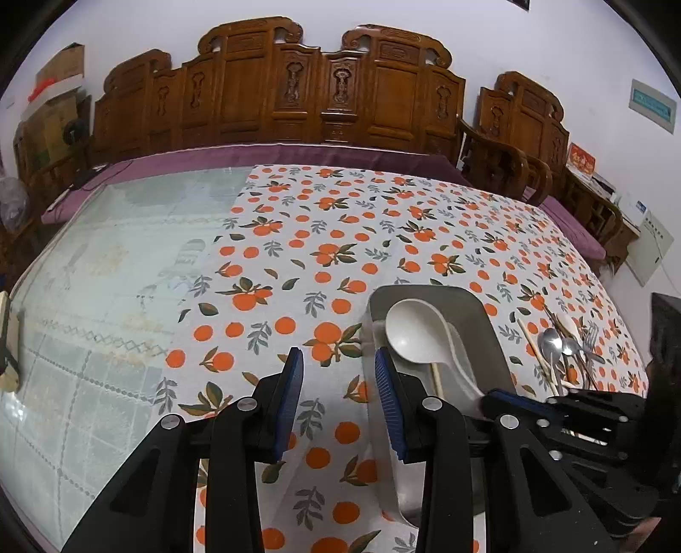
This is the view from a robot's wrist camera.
Is the surface at [173, 165] set back farther from the camera than the surface at [288, 501]?
Answer: Yes.
Say the depth of the surface at [525, 403]. Answer in cm.
Answer: I'd estimate 12 cm.
How far do you reckon the surface at [326, 273] is from the surface at [525, 403] in cm?
Answer: Around 26 cm, point to point.
Which one is closer to the lens, the surface at [366, 91] or the surface at [326, 273], in this image?
Answer: Should be the surface at [326, 273].
What's the extra depth of the surface at [373, 129] beyond the surface at [259, 371] in cm?
Answer: The surface at [373, 129] is farther by 81 cm.
If you stretched a string from the surface at [366, 91] straight to the surface at [259, 371], how long would it be in cm?
Answer: Roughly 122 cm.
